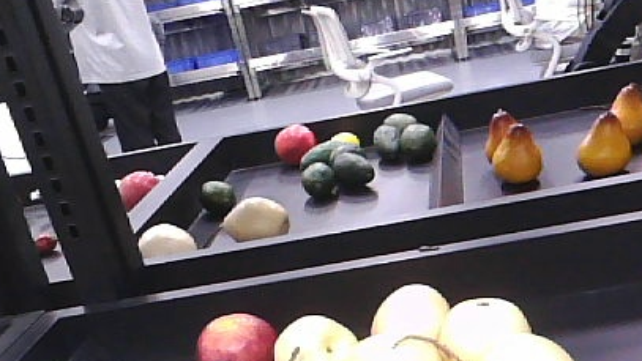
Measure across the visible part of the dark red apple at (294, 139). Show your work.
Physical size ~ 8.4 cm
Endpoints: (279, 158), (307, 126)
Size in pixels = sqrt((307 - 279)**2 + (158 - 126)**2) = 43 px
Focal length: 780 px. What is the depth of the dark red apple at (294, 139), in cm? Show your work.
Distance from the camera = focal length * physical size / size in pixels = 780 * 8.4 / 43 = 152.4 cm
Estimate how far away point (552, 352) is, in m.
0.57
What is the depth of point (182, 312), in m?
0.82
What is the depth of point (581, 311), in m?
0.77
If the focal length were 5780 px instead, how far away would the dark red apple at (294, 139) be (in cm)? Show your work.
Distance from the camera = focal length * physical size / size in pixels = 5780 * 8.4 / 43 = 1129.1 cm
